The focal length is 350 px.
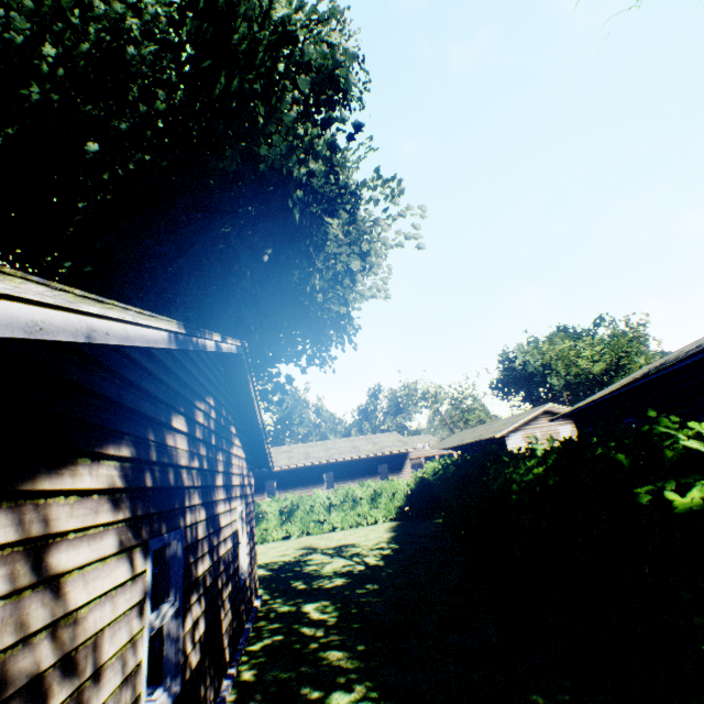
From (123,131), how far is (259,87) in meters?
3.22

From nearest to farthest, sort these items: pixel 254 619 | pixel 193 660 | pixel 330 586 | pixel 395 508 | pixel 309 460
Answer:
pixel 193 660
pixel 254 619
pixel 330 586
pixel 395 508
pixel 309 460

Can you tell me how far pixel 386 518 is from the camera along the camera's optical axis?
72.1ft

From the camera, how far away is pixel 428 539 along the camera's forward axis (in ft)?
48.6

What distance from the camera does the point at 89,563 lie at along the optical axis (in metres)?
2.44

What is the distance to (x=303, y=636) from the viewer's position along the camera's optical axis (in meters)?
7.30

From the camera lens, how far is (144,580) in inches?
127

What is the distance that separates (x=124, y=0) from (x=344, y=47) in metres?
5.92

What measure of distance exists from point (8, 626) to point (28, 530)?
43 centimetres

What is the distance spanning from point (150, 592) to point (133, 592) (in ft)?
1.10

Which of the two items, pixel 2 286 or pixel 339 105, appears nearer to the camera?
pixel 2 286

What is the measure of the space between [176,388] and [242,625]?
237 inches

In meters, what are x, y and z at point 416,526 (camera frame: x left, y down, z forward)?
(-3.37, 9.13, 18.44)

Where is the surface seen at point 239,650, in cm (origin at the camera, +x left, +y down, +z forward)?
(212, 562, 662)

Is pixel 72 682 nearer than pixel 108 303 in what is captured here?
No

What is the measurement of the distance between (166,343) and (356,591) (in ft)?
31.5

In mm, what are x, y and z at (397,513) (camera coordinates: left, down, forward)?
(-2884, 10179, 22234)

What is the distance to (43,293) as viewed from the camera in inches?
51.4

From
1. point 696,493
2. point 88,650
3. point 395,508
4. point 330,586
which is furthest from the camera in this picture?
point 395,508

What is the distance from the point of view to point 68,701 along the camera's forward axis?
6.95ft

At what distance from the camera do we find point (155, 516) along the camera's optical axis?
3578 mm

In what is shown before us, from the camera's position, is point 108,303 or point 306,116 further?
point 306,116

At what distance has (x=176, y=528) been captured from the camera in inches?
162
